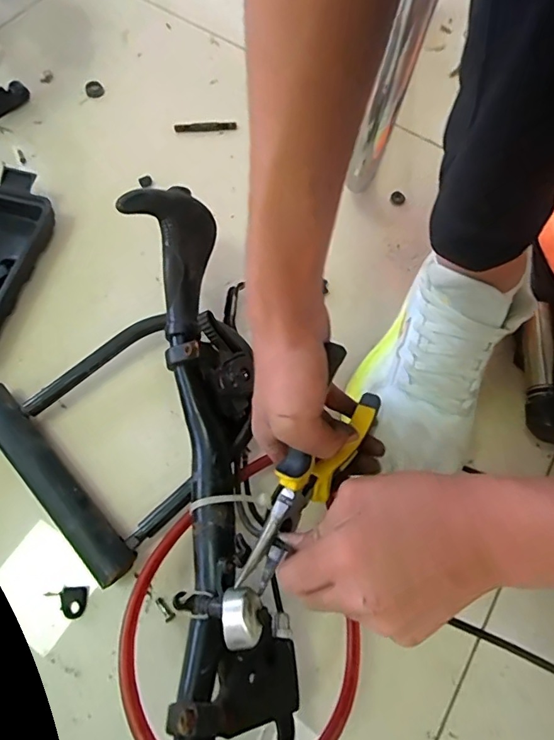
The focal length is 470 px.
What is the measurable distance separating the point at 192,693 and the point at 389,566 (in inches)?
6.22

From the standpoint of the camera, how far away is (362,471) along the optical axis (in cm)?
34.1

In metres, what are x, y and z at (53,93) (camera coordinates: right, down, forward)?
(-0.264, -0.326, 0.551)

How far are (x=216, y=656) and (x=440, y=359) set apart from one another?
0.827 feet

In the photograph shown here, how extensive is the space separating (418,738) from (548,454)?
0.251 m

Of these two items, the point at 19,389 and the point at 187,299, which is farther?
the point at 19,389

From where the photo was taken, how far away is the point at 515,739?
0.338 meters

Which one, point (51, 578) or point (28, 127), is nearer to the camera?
point (51, 578)

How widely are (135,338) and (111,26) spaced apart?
18.19 inches

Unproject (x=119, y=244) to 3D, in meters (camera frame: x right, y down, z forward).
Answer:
(-0.162, -0.128, 0.478)

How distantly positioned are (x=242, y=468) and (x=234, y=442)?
0.91 inches

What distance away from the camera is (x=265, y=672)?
1.005ft

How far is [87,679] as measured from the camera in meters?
0.339

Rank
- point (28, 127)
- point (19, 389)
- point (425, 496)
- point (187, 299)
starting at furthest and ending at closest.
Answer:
point (28, 127), point (19, 389), point (187, 299), point (425, 496)

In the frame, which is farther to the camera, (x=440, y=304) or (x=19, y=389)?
(x=19, y=389)

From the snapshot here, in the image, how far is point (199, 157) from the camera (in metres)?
0.527

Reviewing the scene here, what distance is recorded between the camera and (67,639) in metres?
0.347

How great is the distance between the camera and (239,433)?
38.0cm

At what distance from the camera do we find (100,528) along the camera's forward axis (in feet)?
1.155

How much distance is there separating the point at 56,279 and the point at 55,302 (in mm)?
26

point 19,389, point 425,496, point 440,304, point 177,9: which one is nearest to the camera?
point 425,496

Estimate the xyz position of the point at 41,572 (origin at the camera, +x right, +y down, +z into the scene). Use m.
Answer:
(-0.184, 0.158, 0.366)

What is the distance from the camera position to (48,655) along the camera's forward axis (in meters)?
0.343
